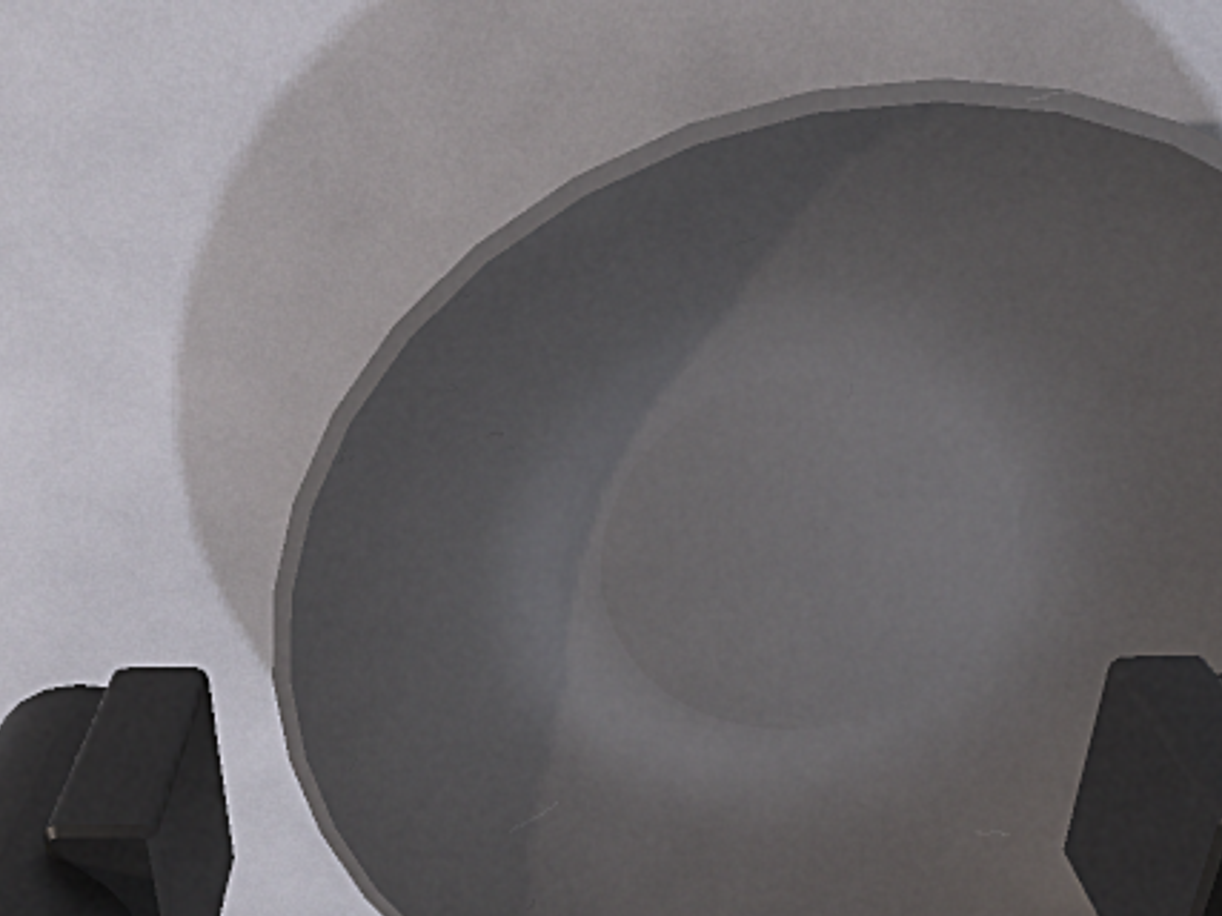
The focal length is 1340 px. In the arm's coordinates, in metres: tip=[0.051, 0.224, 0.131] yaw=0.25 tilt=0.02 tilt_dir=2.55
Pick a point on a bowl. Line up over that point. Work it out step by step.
Bowl: at (834, 553)
Where the gripper would land: (576, 240)
Offset right in the image ≈ 0.051 m
Offset up in the image ≈ -0.070 m
Image right, in the arm's axes = (cos(yaw), sin(yaw)) = (cos(0.25), sin(0.25)) = (0.969, 0.247)
Image up, in the arm's axes = (-sin(yaw), cos(yaw)) = (-0.247, 0.969)
Move = offset right × image right + offset up × image up = 0.051 × (0.969, 0.247) + (-0.070) × (-0.247, 0.969) = (0.067, -0.055) m
Target = tip + move = (0.051, 0.224) + (0.067, -0.055) = (0.118, 0.169) m
Length of the move = √(0.067² + (-0.055)²) = 0.087 m
Lined up before moving (within 0.02 m)? 0.087 ≥ 0.02, so no
